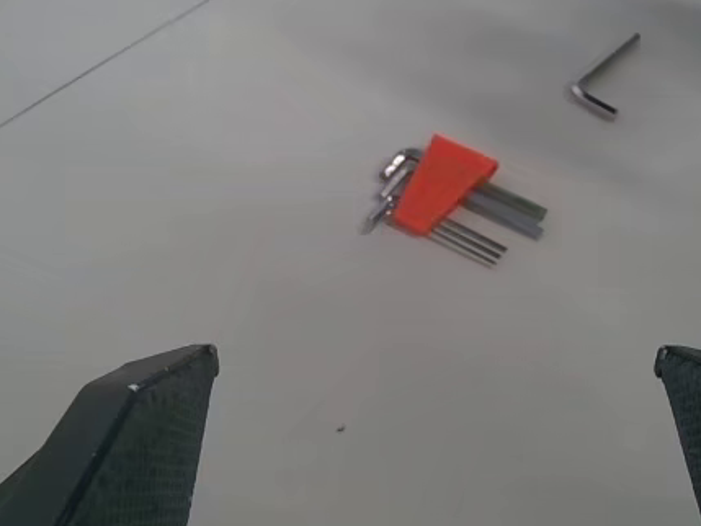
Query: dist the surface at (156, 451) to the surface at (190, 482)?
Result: 16 mm.
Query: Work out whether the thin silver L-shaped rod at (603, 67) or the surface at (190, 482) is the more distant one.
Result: The thin silver L-shaped rod at (603, 67).
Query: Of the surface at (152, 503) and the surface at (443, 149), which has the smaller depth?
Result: The surface at (152, 503).
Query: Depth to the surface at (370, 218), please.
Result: 253 mm.
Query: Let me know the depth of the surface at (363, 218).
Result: 255 mm.
